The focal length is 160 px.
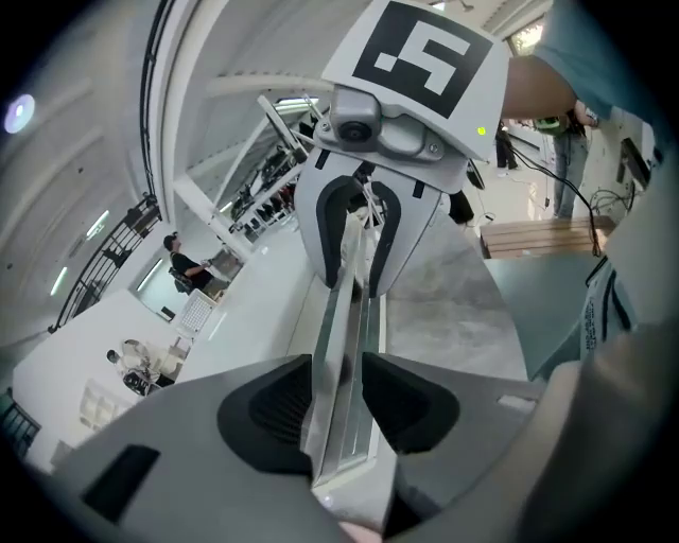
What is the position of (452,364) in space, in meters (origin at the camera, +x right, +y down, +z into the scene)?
(0.204, 0.162, 0.228)

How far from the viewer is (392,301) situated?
0.387 meters

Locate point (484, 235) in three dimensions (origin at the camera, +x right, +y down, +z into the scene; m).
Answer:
(1.492, -0.390, 1.281)

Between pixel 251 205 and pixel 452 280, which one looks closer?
pixel 452 280

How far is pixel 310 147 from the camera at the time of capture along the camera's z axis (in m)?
1.104

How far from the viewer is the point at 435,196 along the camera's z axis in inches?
3.67

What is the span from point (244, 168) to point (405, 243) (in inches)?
84.30

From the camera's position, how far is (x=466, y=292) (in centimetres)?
29.4

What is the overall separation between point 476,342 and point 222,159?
4473 millimetres

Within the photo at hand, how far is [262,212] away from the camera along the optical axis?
264.7 cm

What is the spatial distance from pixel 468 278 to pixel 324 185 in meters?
0.374

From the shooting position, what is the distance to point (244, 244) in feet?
8.411

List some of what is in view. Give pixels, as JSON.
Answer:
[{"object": "handle bar", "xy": [344, 349]}]

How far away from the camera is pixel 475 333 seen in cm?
23.4

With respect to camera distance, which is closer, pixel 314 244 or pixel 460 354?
pixel 314 244

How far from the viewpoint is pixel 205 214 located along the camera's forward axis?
2.032 meters

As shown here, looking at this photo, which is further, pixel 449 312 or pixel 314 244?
pixel 449 312

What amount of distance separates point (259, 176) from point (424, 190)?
1.748 m
